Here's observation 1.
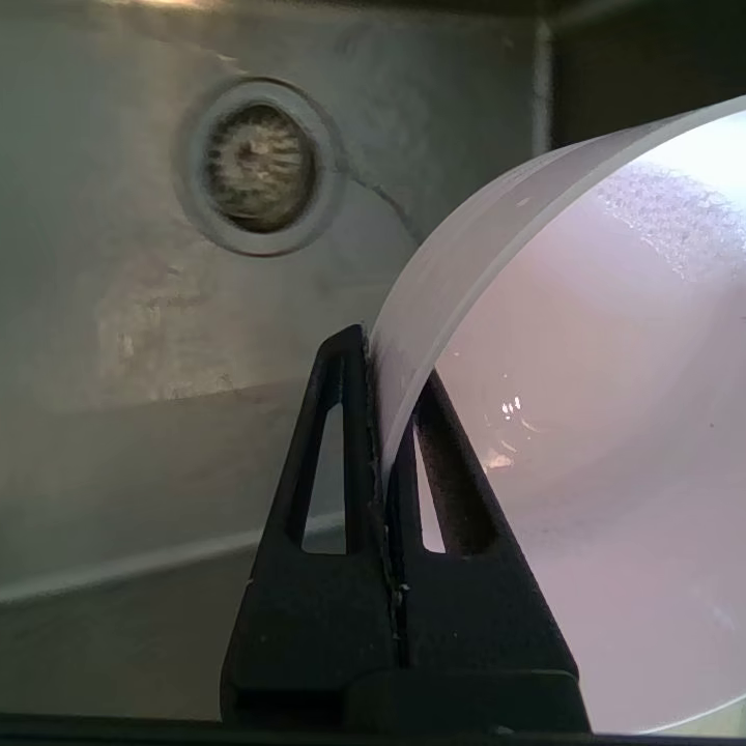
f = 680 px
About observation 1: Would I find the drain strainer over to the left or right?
left

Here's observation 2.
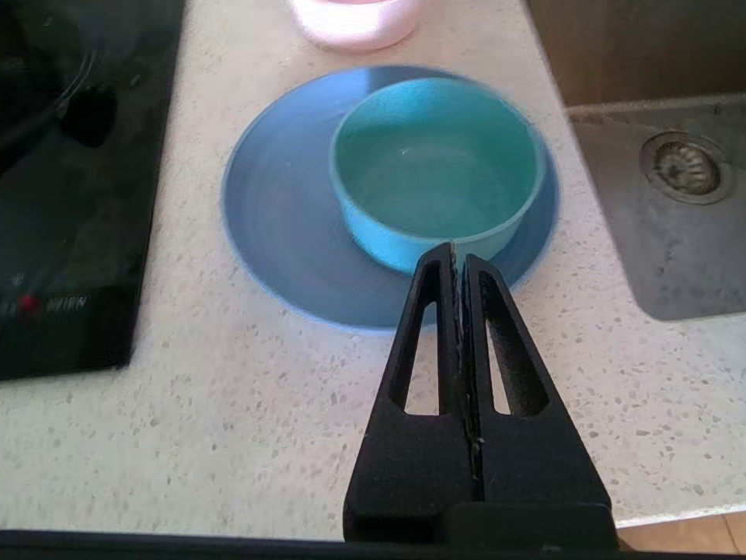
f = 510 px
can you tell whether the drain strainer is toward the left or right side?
right

